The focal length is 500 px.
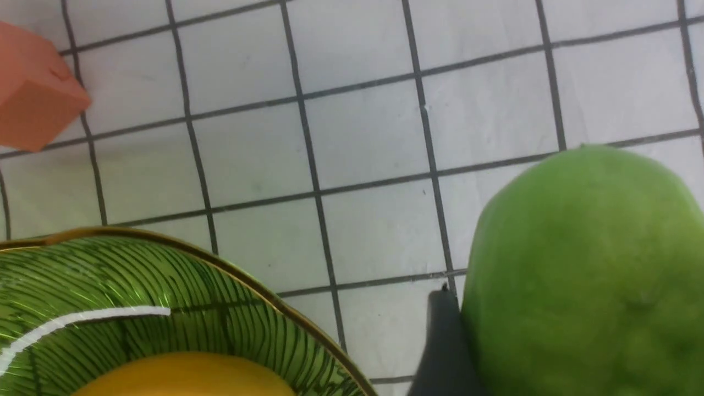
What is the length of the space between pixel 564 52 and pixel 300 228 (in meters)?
0.131

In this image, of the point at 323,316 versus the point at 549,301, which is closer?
the point at 549,301

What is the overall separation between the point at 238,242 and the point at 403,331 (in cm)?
8.3

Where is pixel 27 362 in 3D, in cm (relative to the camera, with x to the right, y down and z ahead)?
(-14.3, 6.6, 21.3)

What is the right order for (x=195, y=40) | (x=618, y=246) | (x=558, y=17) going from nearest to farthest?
(x=618, y=246)
(x=558, y=17)
(x=195, y=40)

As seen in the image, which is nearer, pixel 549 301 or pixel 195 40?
pixel 549 301

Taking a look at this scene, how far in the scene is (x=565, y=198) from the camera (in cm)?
9.0

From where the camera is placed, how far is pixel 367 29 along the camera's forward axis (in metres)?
0.215

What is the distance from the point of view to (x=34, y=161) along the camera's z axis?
9.46 inches

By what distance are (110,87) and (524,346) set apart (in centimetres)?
22.2

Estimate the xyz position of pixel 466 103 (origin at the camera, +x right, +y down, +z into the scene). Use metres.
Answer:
(0.043, -0.044, 0.209)

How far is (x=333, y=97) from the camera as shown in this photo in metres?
0.219

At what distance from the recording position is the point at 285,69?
0.730 ft

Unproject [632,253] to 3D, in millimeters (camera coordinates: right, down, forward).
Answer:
(45, 8, 83)

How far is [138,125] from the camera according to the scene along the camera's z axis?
0.231m

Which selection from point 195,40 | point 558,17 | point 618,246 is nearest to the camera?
point 618,246

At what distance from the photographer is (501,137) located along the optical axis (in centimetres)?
20.7

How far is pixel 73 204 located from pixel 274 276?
0.340ft

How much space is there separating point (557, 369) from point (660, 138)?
0.484 feet

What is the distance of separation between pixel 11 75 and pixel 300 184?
0.119 m

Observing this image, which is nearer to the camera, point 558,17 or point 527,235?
point 527,235

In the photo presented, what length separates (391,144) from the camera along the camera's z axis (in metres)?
0.215

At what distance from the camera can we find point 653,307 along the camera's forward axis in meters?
0.080
